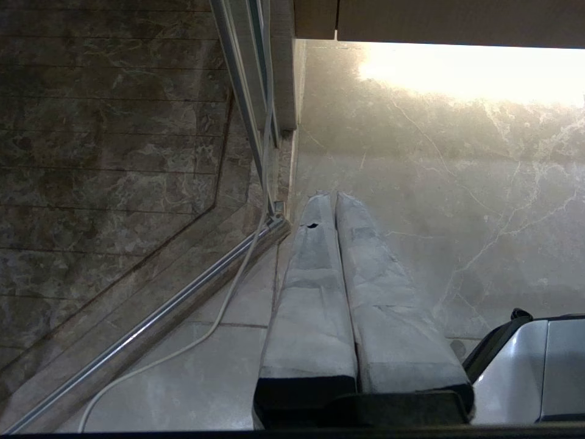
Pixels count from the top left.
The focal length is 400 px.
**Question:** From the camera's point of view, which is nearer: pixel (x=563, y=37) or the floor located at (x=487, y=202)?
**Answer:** It looks like pixel (x=563, y=37) is nearer.

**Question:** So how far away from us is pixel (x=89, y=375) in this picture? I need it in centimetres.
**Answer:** About 55.1 centimetres.

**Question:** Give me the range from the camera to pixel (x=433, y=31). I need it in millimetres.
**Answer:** Maybe 538 millimetres.

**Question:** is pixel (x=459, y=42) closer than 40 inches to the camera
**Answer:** Yes

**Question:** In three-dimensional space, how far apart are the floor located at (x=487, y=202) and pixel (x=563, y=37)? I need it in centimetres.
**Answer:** About 26.8 centimetres.

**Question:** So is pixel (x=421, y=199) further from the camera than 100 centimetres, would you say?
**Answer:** No

